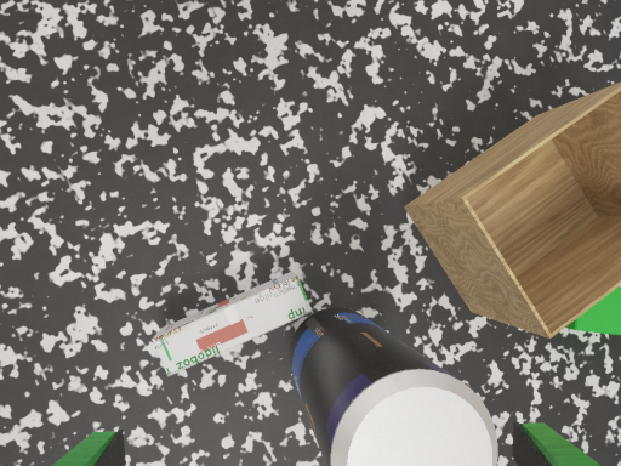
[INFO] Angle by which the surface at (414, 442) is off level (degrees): 0°
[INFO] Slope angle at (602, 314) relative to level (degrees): 0°
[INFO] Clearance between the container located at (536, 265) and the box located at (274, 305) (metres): 0.075m
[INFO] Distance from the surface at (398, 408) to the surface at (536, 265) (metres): 0.184m
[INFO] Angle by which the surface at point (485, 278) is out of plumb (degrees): 0°
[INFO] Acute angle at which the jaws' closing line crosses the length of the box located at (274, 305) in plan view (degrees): 22°
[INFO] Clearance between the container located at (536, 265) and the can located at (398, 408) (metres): 0.054m
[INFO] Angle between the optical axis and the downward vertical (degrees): 8°
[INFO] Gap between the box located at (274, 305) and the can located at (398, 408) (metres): 0.006m
